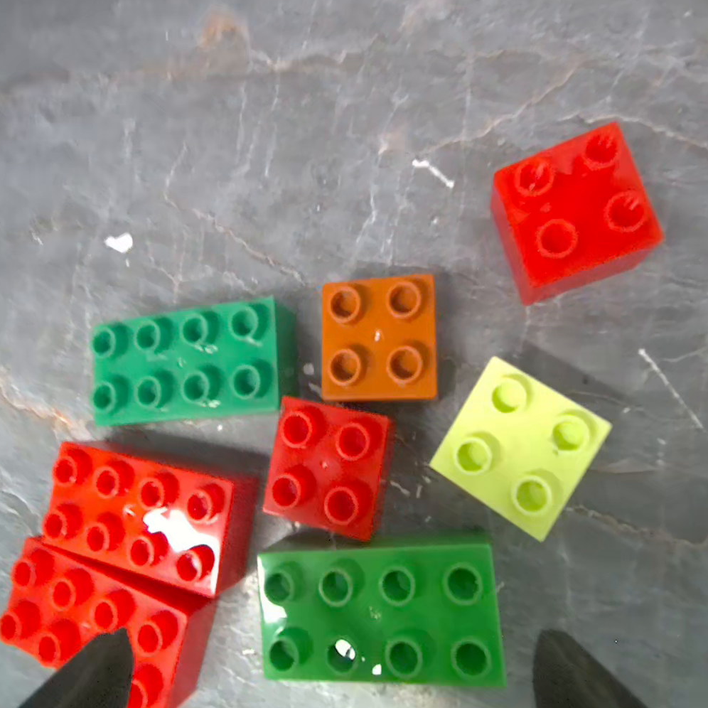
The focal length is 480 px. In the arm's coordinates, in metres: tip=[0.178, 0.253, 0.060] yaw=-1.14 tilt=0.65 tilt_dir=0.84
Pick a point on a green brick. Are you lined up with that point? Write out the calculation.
Green brick: at (381, 608)
Where the gripper would land if lowered vertically: (373, 609)
Error right in the image ≈ 0.002 m
Error up in the image ≈ 0.000 m
Image right, in the arm's axes = (cos(yaw), sin(yaw)) = (cos(-1.14), sin(-1.14)) = (0.418, -0.909)
Image up, in the arm's axes = (-sin(yaw), cos(yaw)) = (0.909, 0.418)
Move = error right × image right + error up × image up = 0.002 × (0.418, -0.909) + 0.000 × (0.909, 0.418) = (0.001, -0.002) m
Target = tip + move = (0.178, 0.253) + (0.001, -0.002) = (0.179, 0.251) m
Distance to move = √(0.001² + (-0.002)²) = 0.002 m
Lined up (within 0.02 m)? 0.002 < 0.02, so yes
